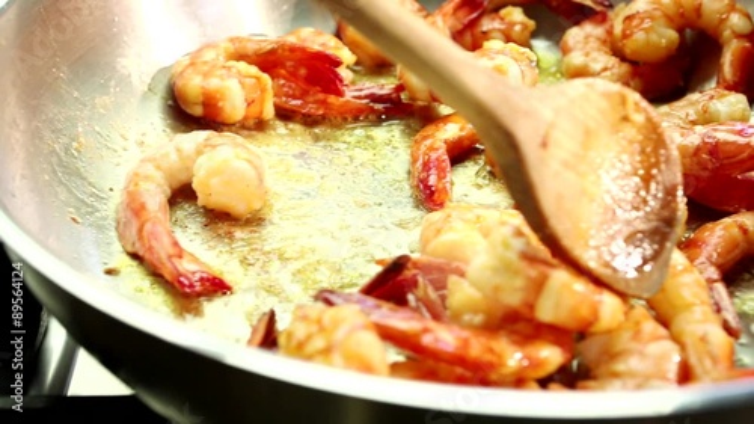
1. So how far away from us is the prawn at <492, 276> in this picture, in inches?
16.7 in.
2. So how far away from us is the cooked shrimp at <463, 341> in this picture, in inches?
16.3 in.
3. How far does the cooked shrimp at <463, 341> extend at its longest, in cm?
7.0 cm.
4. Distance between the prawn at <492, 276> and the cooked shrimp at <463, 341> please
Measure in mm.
23 mm.
